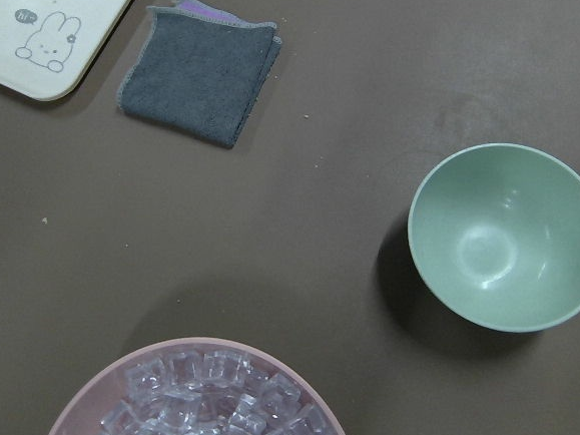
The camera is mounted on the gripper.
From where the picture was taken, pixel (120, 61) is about 457 millimetres away.
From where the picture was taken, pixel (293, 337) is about 373 millimetres away.
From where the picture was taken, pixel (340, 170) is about 407 millimetres away.
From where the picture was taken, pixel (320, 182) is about 405 millimetres away.
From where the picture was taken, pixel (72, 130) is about 441 millimetres away.
